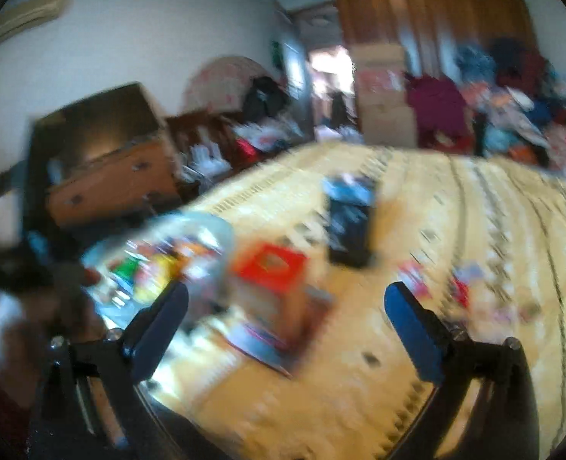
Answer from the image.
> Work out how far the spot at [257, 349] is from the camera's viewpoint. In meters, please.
The spot at [257, 349] sits about 0.332 meters away.
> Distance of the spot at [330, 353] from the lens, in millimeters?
The camera is 328 millimeters from the spot at [330, 353].
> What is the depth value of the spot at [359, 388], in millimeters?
Its depth is about 265 millimeters.
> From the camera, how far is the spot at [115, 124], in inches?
It's 43.4 inches away.
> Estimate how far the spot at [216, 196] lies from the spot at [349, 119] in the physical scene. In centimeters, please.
roughly 400.4 centimeters
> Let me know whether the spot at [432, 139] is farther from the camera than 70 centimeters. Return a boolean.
true
